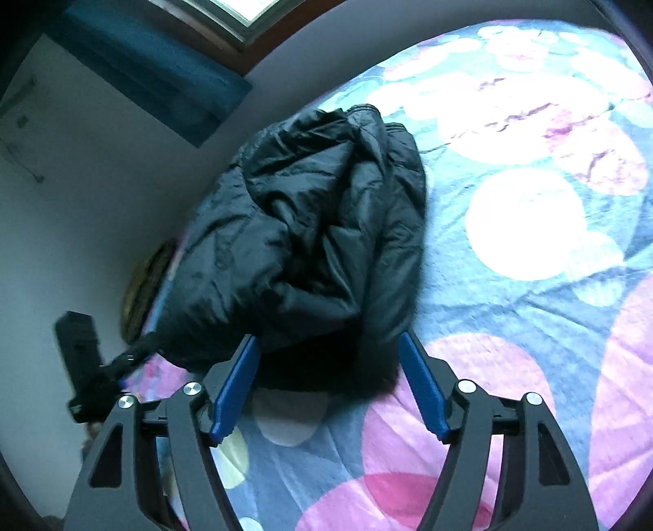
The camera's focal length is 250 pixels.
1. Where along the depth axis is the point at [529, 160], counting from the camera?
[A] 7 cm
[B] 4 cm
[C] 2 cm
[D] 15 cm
D
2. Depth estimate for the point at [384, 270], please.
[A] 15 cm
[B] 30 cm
A
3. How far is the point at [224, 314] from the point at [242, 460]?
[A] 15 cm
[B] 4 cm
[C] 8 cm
A
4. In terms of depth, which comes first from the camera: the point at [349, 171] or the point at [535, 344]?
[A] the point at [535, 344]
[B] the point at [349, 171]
A
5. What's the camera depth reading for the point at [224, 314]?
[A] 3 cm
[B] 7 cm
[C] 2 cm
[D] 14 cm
D
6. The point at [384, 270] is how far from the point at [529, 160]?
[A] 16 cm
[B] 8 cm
A
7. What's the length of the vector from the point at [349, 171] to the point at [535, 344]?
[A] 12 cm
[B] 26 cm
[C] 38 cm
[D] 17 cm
D
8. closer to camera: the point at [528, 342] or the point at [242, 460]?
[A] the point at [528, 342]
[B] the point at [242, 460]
A
